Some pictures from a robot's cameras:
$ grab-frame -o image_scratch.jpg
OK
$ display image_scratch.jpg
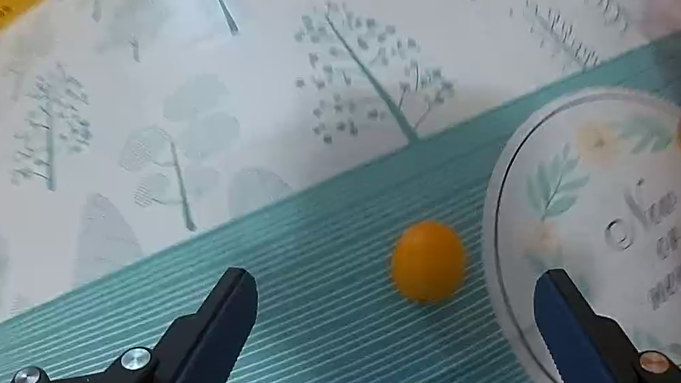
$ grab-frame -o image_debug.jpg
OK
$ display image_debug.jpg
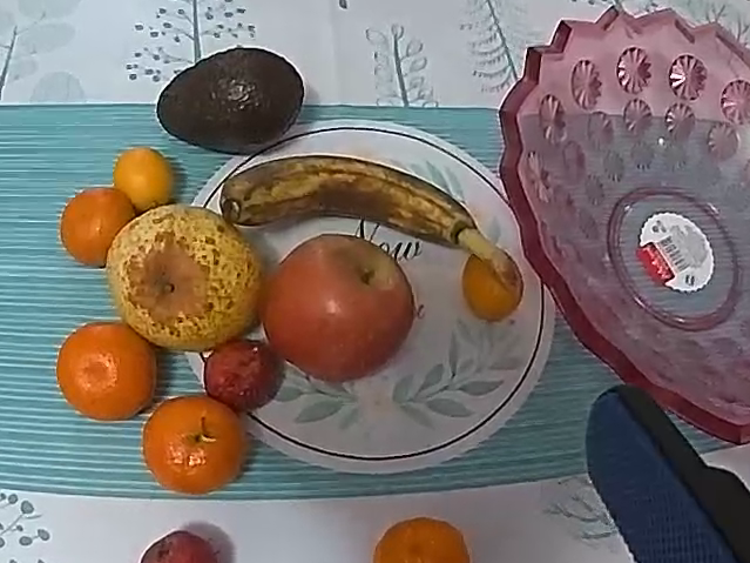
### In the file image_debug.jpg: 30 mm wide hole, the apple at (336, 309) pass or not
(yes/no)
no

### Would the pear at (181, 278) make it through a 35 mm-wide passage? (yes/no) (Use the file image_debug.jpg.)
no

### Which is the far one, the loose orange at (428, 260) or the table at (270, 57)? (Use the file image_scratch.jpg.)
The table lies farther out.

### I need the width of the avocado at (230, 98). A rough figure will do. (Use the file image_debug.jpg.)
Around 57 mm across.

